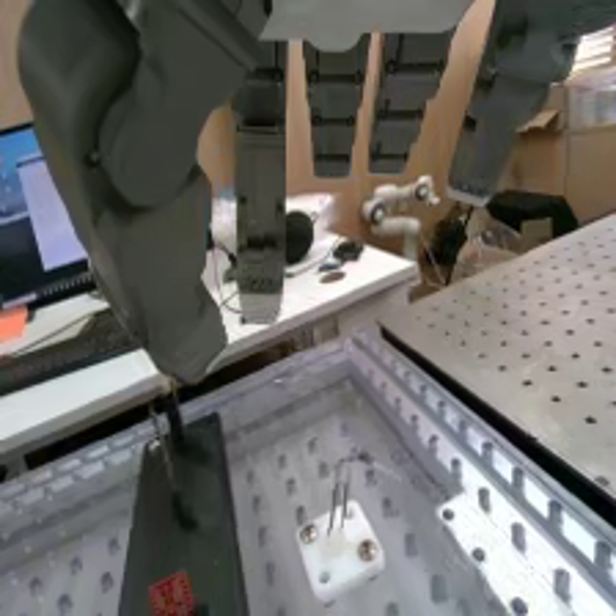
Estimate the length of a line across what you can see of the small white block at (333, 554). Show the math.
True size ≈ 4.0 cm
Edges: (306, 569), (375, 534)
Size in pixels = √((375 − 306)² + (569 − 534)²) = 77 px
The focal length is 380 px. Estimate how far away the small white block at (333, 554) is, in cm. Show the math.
Depth = focal length × true size / size in pixels = 380 × 4.0 / 77 = 19.7 cm
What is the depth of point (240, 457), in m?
0.301
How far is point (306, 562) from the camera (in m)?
0.202
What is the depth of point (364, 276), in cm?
79.6
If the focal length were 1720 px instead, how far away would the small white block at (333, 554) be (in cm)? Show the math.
Depth = focal length × true size / size in pixels = 1720 × 4.0 / 77 = 89.4 cm
